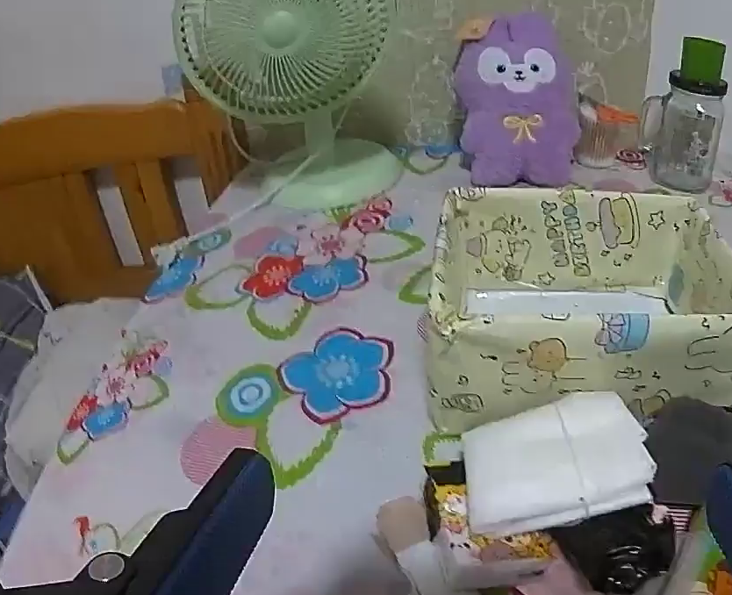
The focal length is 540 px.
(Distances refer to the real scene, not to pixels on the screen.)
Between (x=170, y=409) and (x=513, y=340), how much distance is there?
255 millimetres

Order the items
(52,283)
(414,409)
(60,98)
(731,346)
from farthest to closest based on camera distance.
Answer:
(52,283), (60,98), (414,409), (731,346)

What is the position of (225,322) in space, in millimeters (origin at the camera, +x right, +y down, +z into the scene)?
(-121, 21, 452)

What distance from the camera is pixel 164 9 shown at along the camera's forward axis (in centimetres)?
64.9

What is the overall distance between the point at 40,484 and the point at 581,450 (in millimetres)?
362

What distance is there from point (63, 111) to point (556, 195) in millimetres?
757

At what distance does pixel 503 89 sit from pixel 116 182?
618 mm

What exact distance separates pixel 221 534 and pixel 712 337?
25.9 cm

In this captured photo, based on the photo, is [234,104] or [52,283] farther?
[52,283]

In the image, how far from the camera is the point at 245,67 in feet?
1.532

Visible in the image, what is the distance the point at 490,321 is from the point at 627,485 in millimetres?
104

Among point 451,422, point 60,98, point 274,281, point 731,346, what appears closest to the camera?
point 731,346

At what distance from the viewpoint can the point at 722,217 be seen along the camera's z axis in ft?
1.637

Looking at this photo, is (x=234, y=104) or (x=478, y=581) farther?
(x=234, y=104)

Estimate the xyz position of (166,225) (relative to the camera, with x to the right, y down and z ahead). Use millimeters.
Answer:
(-325, -112, 823)

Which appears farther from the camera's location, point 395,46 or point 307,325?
point 395,46

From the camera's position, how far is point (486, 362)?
27.7cm

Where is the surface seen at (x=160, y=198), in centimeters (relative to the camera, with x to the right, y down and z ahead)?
(-32.8, -15.1, 79.6)

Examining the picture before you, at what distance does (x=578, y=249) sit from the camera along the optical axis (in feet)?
1.261

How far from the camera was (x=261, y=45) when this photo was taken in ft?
1.472

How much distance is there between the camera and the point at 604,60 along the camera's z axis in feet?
1.987

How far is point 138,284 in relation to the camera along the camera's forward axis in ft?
2.979

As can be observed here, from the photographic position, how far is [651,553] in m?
0.198
